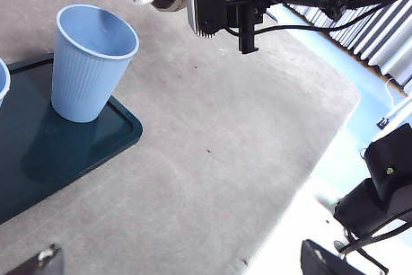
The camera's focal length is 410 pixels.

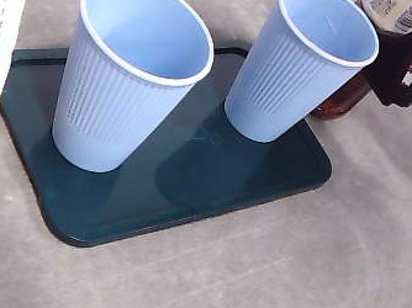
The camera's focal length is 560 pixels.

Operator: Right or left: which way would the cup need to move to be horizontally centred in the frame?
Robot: left
